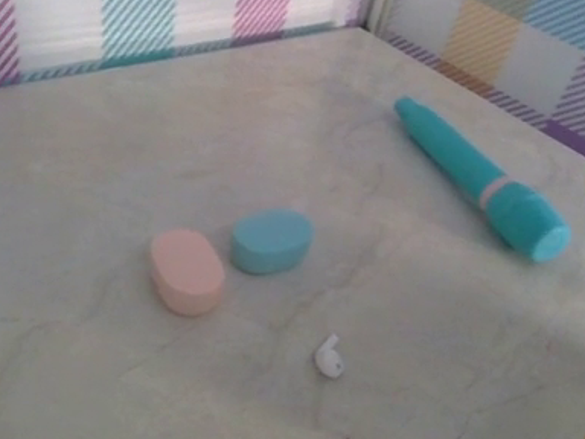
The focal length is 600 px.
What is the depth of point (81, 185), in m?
0.45
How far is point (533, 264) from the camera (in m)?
0.48
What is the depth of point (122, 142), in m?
0.50
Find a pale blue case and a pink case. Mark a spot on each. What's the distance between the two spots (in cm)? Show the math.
Pale blue case: at (271, 240), depth ≈ 40.4 cm
Pink case: at (186, 269), depth ≈ 36.7 cm
Gap in the image plane ≈ 5.5 cm
Depth gap = 40.4 - 36.7 = 3.7 cm
Distance = √(gap in the image plane² + depth gap²) = √(5.5² + 3.7²) = 6.6 cm
